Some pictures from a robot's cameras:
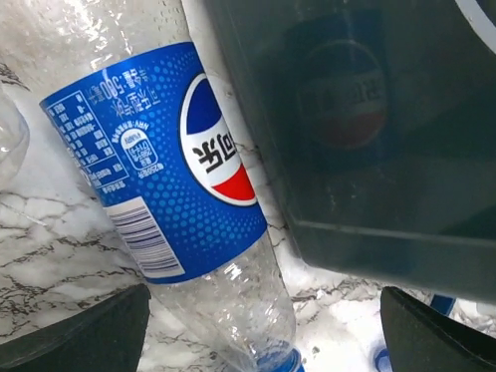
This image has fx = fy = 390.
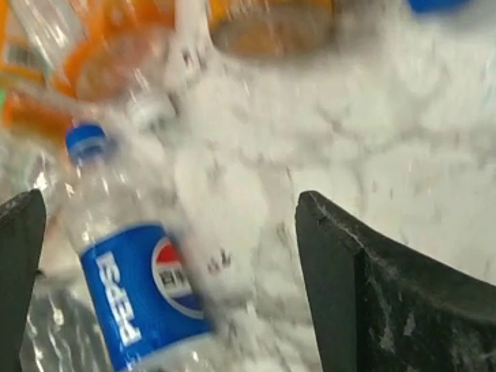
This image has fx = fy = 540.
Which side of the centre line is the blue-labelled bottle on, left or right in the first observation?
Left
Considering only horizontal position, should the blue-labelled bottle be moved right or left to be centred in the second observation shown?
Right
